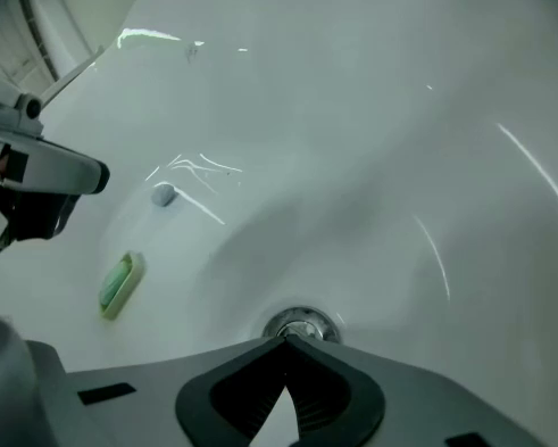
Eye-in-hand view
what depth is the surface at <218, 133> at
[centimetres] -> 30.9 cm
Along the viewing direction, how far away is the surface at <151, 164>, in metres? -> 0.450 m
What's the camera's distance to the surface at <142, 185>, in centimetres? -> 44.4 cm
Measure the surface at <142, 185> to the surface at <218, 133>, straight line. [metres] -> 0.323 m
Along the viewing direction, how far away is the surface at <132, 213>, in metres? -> 0.405 m
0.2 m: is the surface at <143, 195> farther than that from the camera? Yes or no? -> yes
